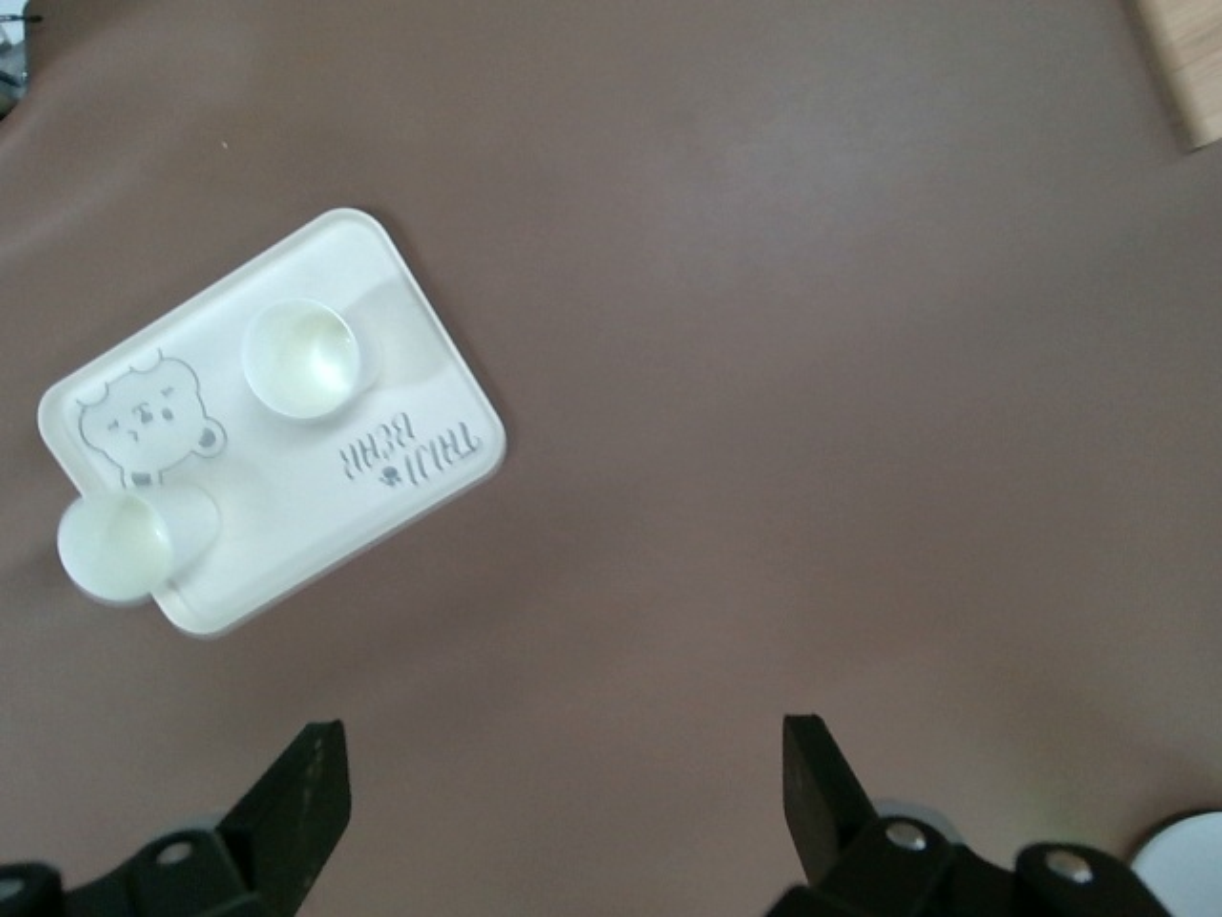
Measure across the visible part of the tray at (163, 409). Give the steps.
Real size ≈ 22.4 cm
Edges: (192, 299), (349, 556)
Apparent size = sqrt((349 - 192)^2 + (556 - 299)^2) = 301 px
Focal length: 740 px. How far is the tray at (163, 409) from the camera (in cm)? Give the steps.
Distance from the camera = focal length * real size / apparent size = 740 * 22.4 / 301 = 55.1 cm
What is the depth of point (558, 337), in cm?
54.9
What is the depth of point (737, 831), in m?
0.607
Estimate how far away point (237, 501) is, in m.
0.567
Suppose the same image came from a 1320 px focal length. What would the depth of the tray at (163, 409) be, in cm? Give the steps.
Distance from the camera = focal length * real size / apparent size = 1320 * 22.4 / 301 = 98.2 cm
